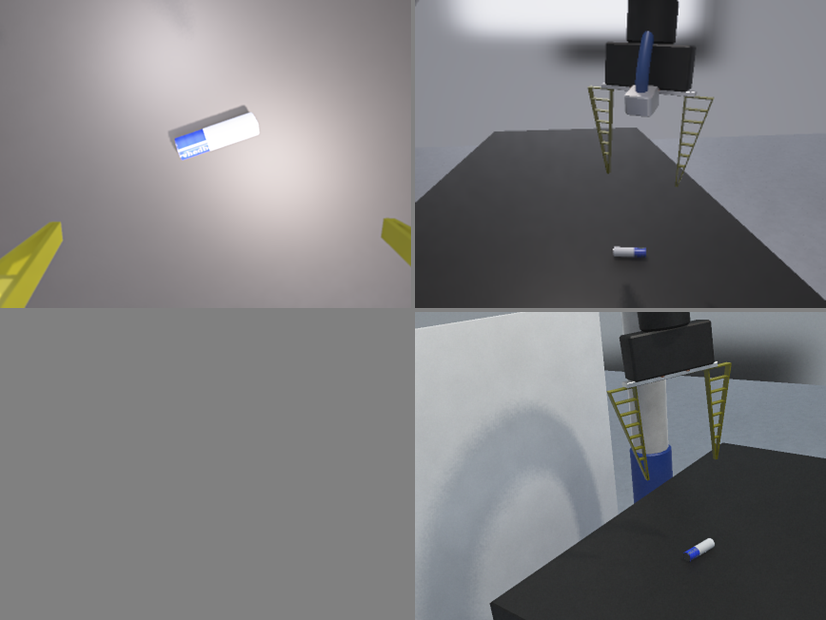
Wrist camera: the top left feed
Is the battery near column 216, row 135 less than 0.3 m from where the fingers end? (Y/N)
Y.
